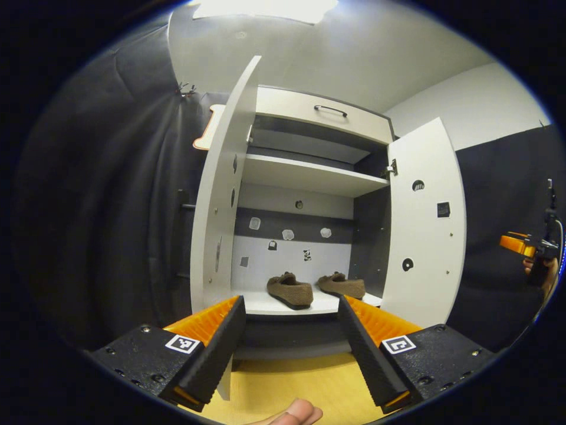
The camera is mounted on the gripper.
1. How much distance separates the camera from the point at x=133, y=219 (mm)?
543 mm
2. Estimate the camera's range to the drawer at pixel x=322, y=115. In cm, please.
52.9 cm
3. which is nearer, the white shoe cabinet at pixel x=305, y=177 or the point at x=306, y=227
the white shoe cabinet at pixel x=305, y=177
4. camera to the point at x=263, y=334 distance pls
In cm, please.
53.1 cm
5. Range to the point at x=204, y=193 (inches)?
7.2 in
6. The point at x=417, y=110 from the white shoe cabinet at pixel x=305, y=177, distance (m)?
1.701 m
